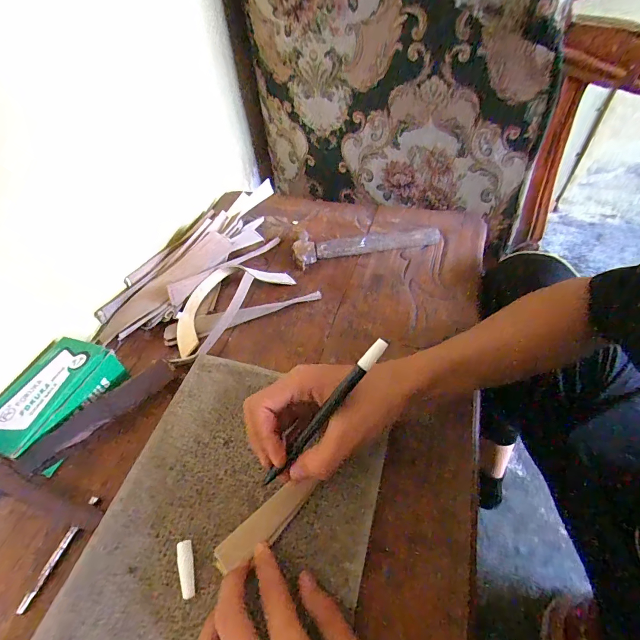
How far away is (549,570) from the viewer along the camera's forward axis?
61.4cm

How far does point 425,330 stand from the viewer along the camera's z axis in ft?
1.473

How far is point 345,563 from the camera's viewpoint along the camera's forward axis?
0.904ft

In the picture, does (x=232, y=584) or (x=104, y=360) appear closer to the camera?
(x=232, y=584)

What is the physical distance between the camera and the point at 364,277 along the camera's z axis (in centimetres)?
51.6

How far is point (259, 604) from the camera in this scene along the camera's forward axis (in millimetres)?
241

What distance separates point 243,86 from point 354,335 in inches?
20.49

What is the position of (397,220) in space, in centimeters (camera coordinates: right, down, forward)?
(12.3, -15.8, 58.4)

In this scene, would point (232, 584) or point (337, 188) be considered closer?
point (232, 584)

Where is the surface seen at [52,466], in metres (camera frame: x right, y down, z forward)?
(-0.236, 0.129, 0.324)

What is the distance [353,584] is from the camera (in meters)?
0.266

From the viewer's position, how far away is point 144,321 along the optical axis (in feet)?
1.489

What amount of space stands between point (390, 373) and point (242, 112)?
2.031ft

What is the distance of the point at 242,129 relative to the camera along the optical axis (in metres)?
0.718

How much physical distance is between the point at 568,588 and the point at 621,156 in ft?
3.942

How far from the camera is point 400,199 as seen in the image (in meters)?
0.641

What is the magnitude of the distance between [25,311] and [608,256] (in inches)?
62.82

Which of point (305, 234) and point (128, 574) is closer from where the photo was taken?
point (128, 574)

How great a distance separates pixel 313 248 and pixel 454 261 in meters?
0.204

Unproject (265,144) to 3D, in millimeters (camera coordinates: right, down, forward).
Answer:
(-108, -350, 732)

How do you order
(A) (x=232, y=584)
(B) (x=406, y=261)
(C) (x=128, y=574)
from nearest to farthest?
(A) (x=232, y=584) < (C) (x=128, y=574) < (B) (x=406, y=261)

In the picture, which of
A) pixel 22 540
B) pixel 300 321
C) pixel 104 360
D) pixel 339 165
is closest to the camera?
pixel 22 540

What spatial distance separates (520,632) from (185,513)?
1.916 feet
